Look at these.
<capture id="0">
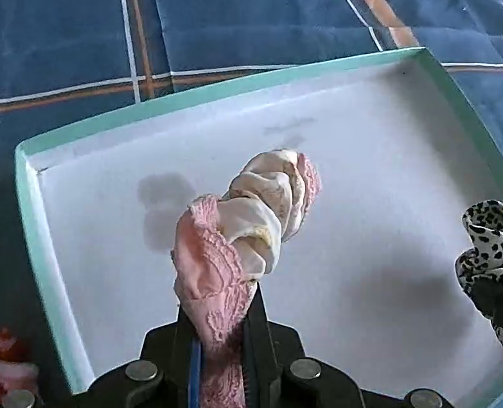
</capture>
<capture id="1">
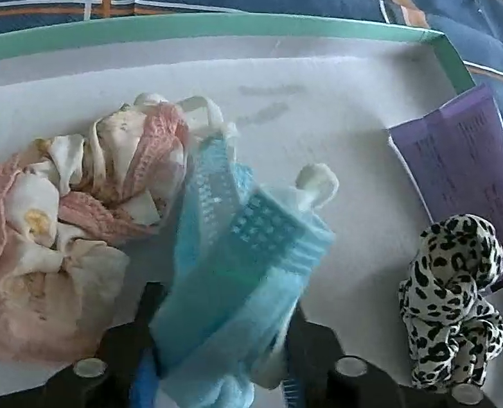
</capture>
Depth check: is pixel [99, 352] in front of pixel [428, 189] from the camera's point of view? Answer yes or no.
yes

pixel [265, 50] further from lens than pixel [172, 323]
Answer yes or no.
yes

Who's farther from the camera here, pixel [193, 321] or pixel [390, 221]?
pixel [390, 221]

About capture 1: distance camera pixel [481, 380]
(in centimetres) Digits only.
15.4

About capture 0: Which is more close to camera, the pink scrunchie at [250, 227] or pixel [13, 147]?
pink scrunchie at [250, 227]

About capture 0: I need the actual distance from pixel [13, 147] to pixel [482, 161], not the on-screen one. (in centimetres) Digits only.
32.1

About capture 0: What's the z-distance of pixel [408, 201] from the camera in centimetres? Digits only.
24.3

